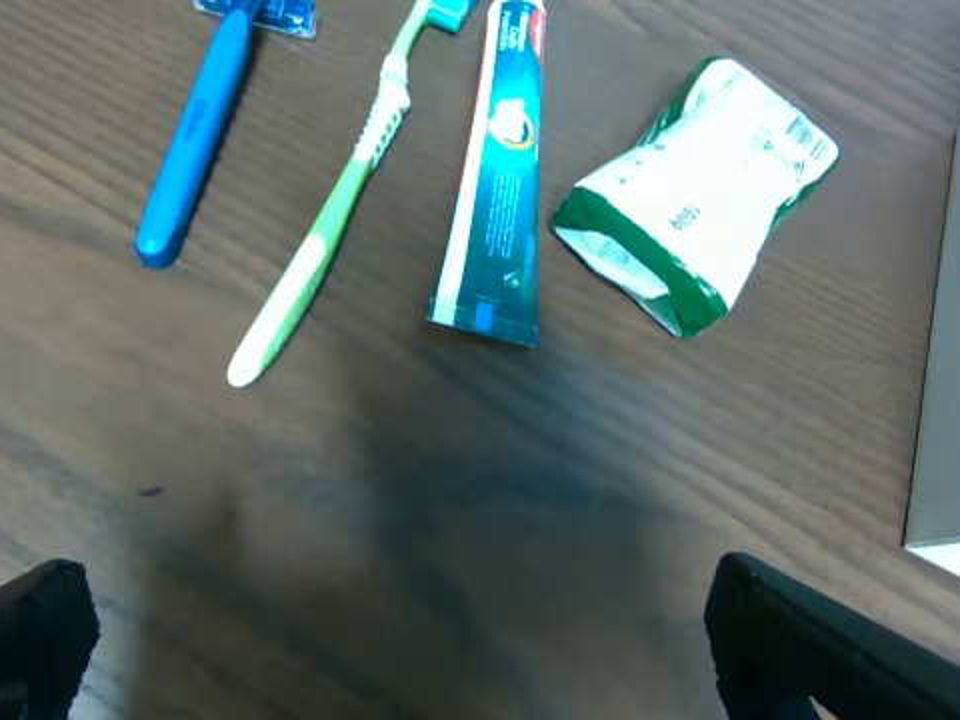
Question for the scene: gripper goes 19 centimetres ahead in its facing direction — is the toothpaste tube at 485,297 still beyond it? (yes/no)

no

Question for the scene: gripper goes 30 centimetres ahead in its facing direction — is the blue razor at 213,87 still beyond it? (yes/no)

no

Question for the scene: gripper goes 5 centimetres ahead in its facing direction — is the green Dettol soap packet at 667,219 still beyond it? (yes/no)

yes

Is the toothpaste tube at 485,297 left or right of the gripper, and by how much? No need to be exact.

3 centimetres to the right

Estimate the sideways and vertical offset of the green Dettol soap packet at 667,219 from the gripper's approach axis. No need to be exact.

8 centimetres to the right, then 3 centimetres up

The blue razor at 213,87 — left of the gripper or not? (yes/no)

yes

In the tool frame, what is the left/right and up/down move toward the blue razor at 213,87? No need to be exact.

5 centimetres to the left, then 6 centimetres up

